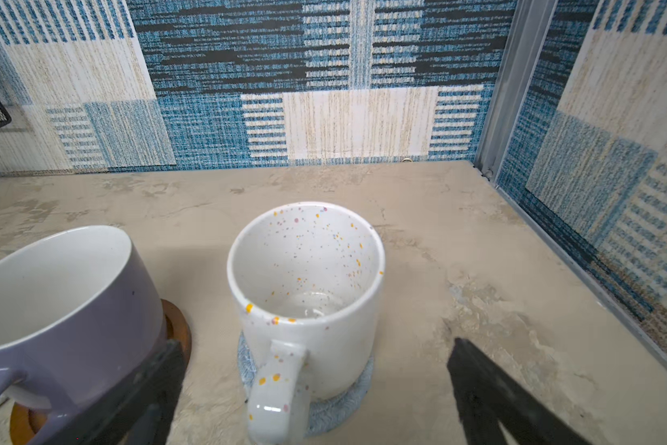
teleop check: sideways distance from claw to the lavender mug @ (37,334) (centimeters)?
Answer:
13.4 cm left or so.
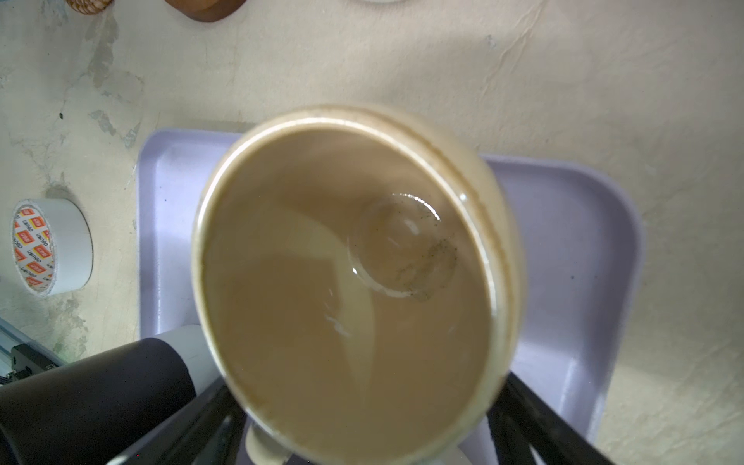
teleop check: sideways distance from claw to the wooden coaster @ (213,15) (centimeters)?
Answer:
10.7 cm left or so.
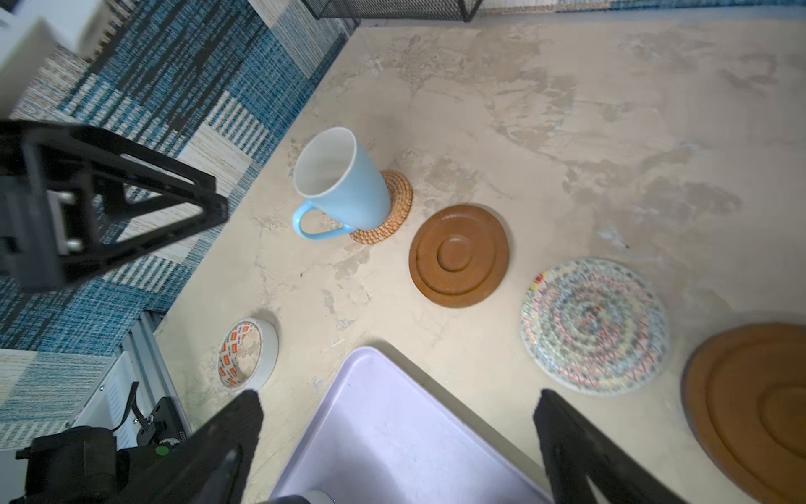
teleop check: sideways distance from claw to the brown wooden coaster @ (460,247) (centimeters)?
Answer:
6.7 cm right or so.
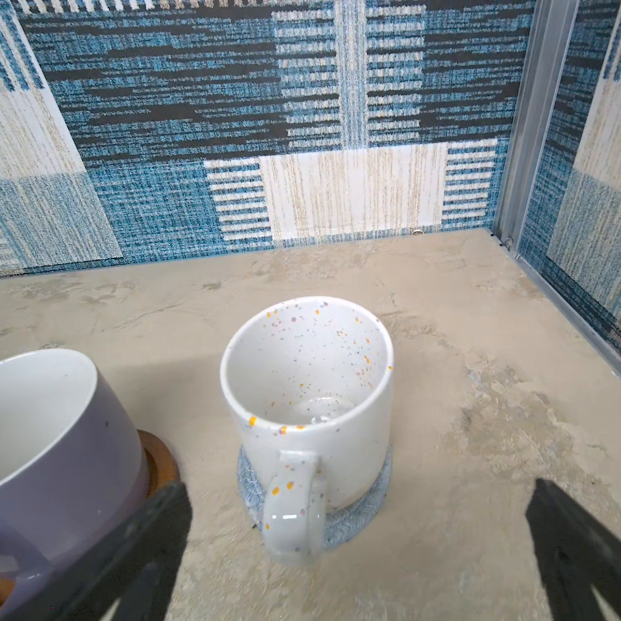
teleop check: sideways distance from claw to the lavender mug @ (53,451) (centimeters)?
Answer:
13.8 cm left or so.
